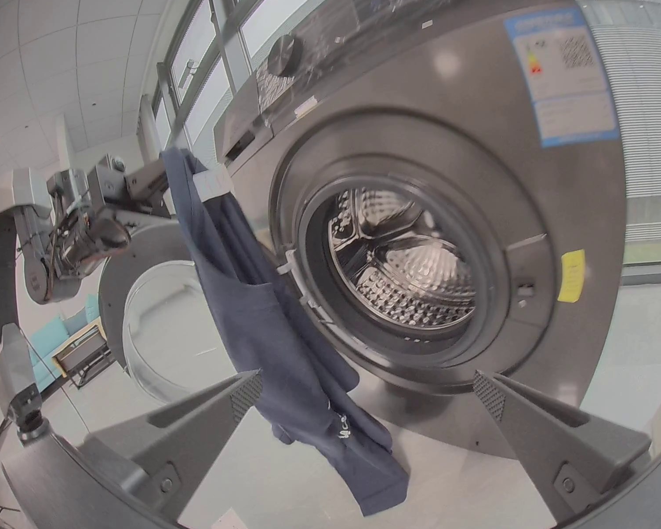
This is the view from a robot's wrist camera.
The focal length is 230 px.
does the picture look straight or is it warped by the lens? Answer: it looks warped, with a wide fisheye-style bend to it.
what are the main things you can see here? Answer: a washing machine, a dark blue garment, a robot arm and gripper jaws
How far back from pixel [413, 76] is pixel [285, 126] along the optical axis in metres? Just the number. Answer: 0.13
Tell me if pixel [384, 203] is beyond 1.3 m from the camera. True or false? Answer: false
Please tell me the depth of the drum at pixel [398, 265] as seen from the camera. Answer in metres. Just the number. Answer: 0.65
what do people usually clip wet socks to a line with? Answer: clothespins
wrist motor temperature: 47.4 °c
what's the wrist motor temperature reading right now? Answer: the wrist motor is reading 47.4 °c.
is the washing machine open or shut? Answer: it's open, with its round door swung out to the left.
